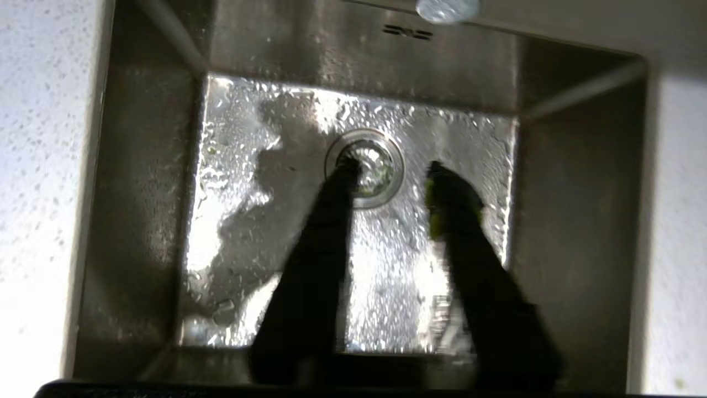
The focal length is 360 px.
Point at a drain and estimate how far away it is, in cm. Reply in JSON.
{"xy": [364, 145], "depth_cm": 51.8}
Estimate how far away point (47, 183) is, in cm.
26.7
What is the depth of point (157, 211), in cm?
40.9
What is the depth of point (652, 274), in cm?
35.3
